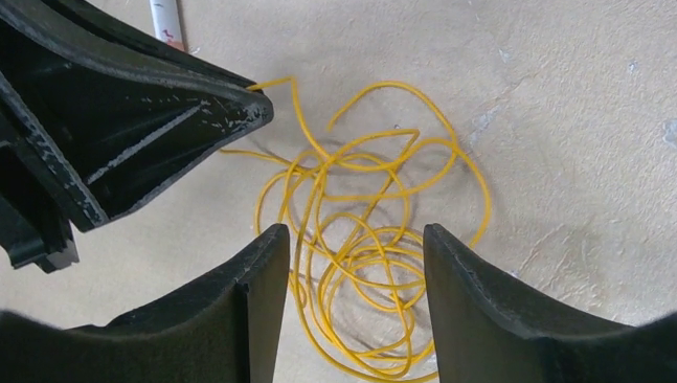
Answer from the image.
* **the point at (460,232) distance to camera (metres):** 0.20
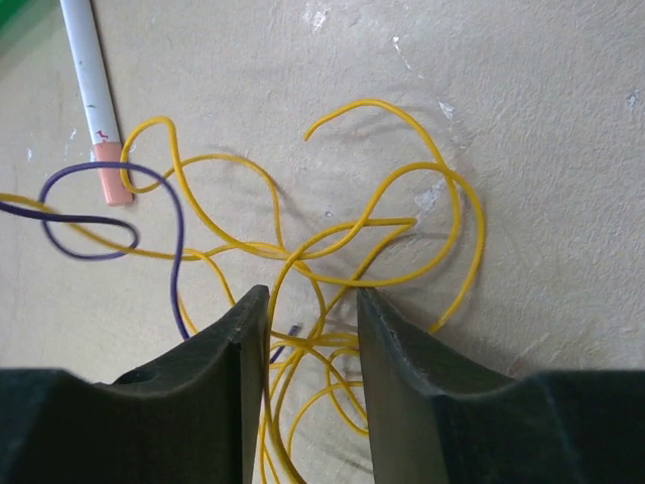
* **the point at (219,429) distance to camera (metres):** 0.07
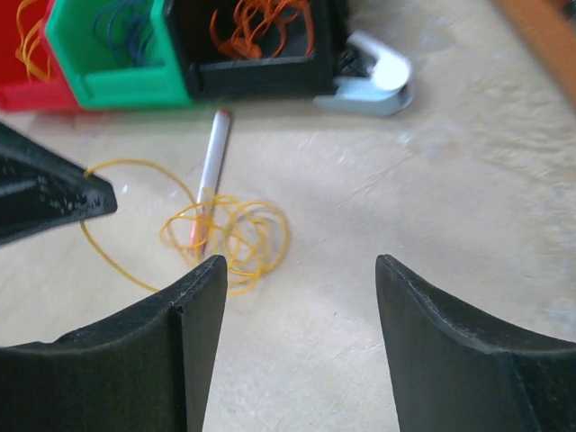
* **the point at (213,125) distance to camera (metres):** 0.32
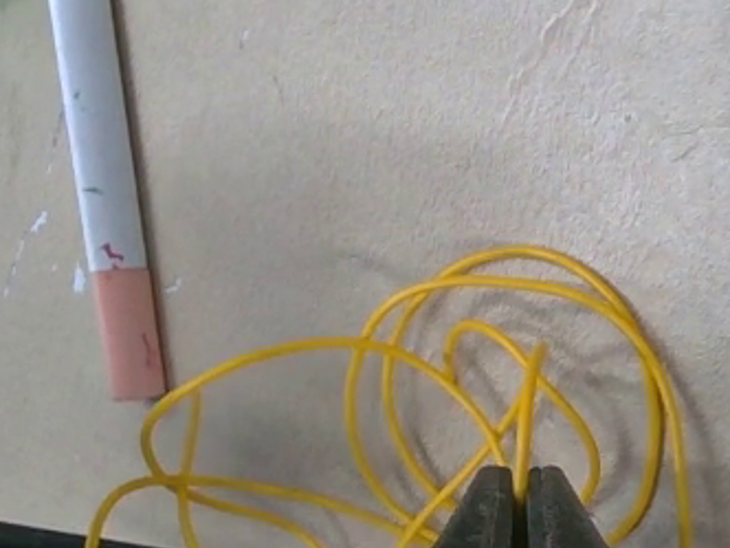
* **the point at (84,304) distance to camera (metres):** 0.26
